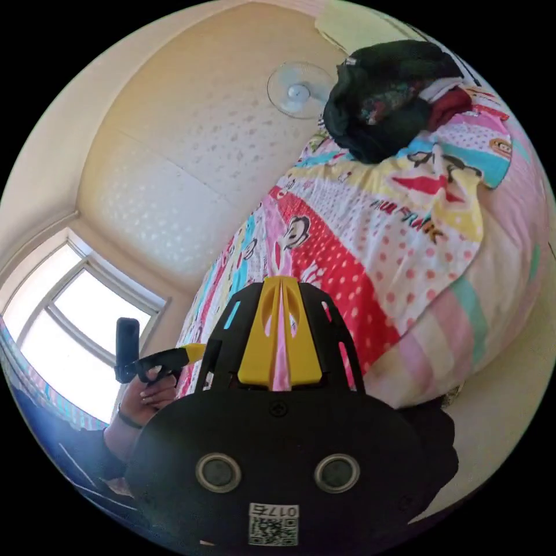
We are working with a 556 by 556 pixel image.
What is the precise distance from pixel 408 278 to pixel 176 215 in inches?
69.57

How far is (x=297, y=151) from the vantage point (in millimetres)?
1117

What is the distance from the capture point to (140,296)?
59.71 inches

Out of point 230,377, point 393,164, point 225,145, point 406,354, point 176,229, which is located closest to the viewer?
point 230,377

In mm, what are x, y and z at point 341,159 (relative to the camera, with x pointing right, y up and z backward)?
(231, 451, -460)

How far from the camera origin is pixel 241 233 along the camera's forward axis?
1.229 meters

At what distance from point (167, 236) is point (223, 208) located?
68.4cm

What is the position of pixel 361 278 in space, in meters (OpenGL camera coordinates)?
(0.088, 0.006, -0.157)

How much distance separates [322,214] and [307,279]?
0.203m

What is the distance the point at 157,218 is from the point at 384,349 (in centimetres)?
190.4

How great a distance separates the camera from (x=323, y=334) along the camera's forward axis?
0.075 m

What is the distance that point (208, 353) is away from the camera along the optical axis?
0.220 ft

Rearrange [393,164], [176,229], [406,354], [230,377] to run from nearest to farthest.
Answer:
[230,377] < [406,354] < [393,164] < [176,229]

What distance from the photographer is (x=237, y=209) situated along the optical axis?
1389 mm

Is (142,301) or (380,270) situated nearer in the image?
(380,270)

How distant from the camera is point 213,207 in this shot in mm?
1346

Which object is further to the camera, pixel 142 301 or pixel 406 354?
pixel 142 301

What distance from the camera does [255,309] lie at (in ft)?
0.295

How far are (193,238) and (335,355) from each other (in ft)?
5.768

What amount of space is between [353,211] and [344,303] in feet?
0.608

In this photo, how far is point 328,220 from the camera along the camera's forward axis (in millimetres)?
322

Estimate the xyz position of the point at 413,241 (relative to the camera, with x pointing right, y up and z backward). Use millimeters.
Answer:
(140, 44, -128)
